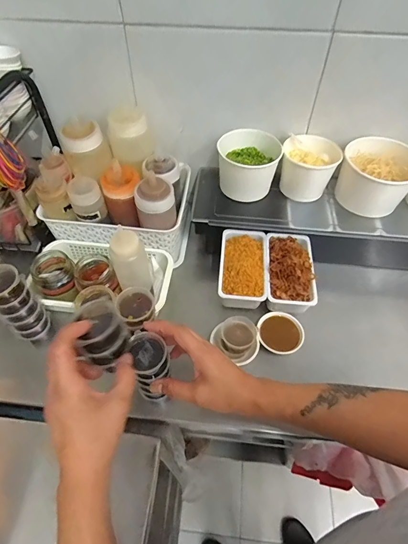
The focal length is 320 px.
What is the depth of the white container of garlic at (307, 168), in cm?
57.2
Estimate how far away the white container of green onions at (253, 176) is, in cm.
57.7
